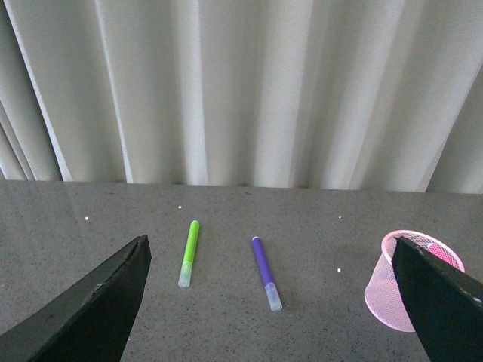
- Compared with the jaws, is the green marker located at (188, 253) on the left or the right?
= left
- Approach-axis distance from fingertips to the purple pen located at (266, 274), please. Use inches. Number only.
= 9.5
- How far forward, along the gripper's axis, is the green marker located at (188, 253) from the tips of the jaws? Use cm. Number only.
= 27.6
